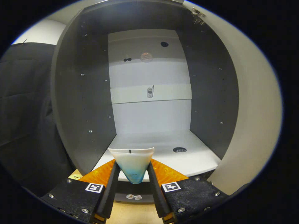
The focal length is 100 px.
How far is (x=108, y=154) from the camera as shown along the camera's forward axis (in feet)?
0.944

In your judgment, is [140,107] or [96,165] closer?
[96,165]

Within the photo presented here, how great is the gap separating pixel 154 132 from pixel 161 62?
0.357m

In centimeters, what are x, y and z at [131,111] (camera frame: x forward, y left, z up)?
(43.1, 7.9, 0.3)

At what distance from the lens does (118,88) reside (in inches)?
15.93

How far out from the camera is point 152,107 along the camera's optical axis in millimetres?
430

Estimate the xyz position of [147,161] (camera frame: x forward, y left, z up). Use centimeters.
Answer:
(12.0, 0.1, -7.6)

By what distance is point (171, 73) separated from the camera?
399mm

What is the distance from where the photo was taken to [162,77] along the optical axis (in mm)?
402

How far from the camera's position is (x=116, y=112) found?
42.7 centimetres

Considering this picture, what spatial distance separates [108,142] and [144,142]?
13.7cm

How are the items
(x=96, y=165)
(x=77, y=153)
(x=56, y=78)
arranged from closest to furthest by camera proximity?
(x=56, y=78) → (x=77, y=153) → (x=96, y=165)

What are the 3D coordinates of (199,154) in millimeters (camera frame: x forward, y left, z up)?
(271, -166, -150)

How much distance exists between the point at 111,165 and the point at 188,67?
18.32 inches

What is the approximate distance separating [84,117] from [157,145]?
0.264 metres

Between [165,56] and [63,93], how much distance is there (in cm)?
41.2

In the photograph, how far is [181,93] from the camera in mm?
420

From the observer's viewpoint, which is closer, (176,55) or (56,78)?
(56,78)

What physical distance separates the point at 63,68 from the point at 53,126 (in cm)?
78.5

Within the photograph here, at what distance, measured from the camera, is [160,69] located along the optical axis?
0.393 m

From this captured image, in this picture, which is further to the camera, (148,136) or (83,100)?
(148,136)

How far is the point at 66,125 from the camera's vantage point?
14.4cm

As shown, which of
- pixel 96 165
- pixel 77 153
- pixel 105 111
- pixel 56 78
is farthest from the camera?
pixel 105 111
